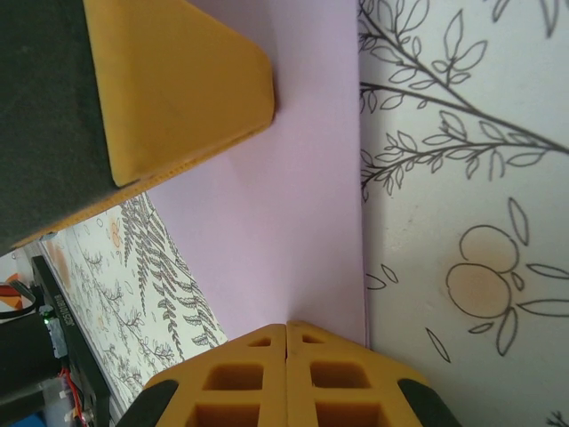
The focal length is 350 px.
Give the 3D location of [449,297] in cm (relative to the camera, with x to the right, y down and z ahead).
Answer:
(2.9, 1.5, 6.2)

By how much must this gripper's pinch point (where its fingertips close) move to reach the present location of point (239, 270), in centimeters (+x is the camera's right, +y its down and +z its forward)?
(-1.4, -1.7, 1.3)

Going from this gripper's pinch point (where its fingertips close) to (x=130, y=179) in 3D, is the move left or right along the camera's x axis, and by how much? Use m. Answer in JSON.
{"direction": "left", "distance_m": 0.026}

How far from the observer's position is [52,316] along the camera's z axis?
1.056 ft

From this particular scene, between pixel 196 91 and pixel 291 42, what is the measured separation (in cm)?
2.6

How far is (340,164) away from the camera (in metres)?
0.073

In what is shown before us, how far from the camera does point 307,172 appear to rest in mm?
79

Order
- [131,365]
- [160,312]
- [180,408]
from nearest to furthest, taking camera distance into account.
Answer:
[180,408] < [160,312] < [131,365]

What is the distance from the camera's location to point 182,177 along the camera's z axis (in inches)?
4.76

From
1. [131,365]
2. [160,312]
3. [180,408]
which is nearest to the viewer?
[180,408]

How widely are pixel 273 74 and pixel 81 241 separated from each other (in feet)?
0.722

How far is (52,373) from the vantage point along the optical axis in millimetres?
313

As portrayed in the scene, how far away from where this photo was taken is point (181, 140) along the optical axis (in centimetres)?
6.1

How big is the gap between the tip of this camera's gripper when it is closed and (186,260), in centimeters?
5.7

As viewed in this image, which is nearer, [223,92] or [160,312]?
[223,92]

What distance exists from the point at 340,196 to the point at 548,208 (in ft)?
0.117

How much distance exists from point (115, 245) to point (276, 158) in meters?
0.144

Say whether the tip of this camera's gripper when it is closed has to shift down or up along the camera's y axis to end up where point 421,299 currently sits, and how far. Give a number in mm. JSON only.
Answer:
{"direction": "up", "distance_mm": 18}

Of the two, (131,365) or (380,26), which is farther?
(131,365)

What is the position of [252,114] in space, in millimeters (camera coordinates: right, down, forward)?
(-7, -21, 75)

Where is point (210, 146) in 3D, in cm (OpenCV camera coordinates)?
(-1.4, -1.3, 6.7)

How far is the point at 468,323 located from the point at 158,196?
116 mm

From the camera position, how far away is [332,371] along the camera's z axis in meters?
0.073

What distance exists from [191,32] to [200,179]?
5.6 cm

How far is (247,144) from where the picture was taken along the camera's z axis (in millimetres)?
92

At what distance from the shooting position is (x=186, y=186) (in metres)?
0.121

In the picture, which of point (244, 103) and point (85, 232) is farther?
point (85, 232)
